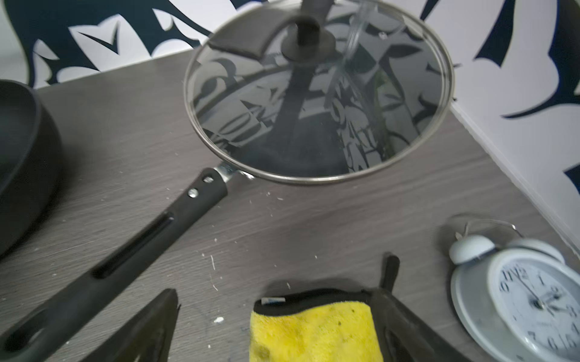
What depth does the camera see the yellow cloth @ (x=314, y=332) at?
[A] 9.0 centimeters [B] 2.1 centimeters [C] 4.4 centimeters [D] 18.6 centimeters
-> D
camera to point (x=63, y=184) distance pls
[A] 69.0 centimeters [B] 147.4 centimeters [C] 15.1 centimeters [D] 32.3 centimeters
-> D
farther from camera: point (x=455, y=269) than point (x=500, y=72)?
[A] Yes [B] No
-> B
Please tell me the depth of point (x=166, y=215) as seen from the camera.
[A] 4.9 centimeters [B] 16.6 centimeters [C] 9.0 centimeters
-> B
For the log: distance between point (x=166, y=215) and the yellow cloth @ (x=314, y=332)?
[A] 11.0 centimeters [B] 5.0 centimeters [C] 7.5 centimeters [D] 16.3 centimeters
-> D
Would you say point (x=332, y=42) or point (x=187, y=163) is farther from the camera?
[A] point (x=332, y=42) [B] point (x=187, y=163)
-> B
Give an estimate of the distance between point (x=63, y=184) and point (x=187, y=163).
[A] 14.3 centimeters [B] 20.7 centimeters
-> B
